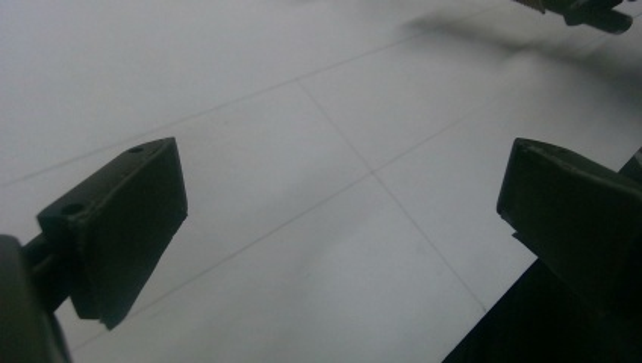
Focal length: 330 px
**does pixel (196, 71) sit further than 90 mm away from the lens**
Yes

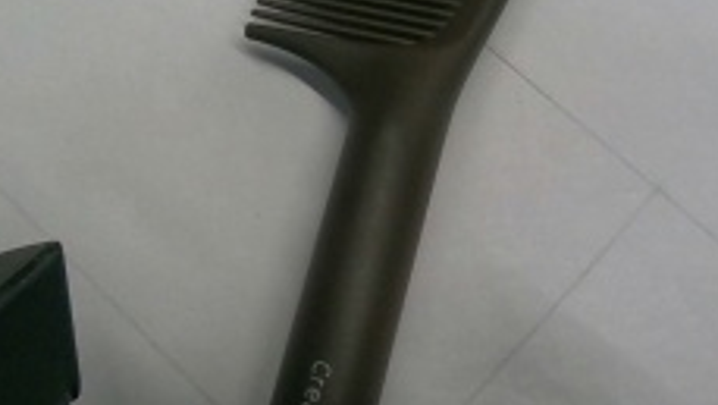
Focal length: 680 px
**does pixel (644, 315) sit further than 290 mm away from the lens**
No

